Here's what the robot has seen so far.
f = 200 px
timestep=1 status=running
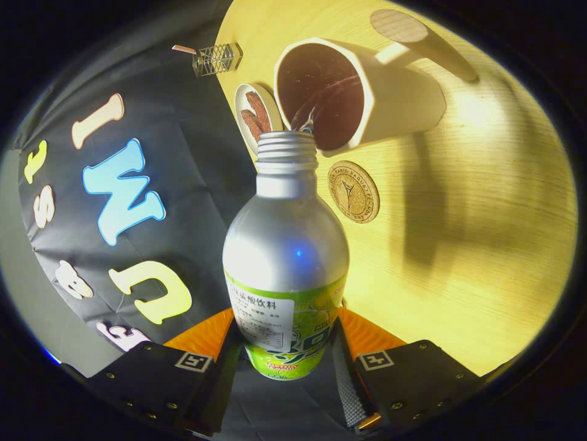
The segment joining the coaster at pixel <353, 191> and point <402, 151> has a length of 10.9 centimetres.
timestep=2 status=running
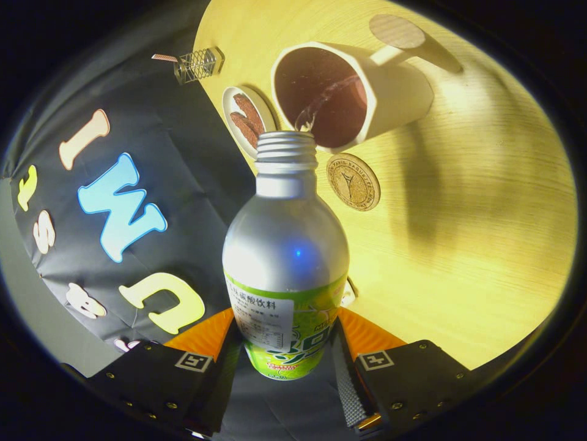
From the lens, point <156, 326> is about 57.2 centimetres away.
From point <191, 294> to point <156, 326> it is 28.2 centimetres.
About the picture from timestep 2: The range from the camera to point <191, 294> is 61.1 centimetres.
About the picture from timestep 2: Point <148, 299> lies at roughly 55.4 centimetres from the camera.
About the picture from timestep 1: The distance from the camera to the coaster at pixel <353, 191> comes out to 27.2 centimetres.
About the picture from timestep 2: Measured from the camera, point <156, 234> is 54.5 centimetres away.
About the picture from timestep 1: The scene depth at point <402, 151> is 17.2 centimetres.
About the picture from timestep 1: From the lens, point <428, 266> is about 21.4 centimetres away.
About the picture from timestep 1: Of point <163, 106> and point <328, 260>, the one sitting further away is point <163, 106>.
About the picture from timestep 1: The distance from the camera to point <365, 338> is 8.8 centimetres.
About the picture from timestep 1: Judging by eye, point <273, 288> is 7.5 centimetres from the camera.
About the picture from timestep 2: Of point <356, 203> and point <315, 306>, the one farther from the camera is point <356, 203>.
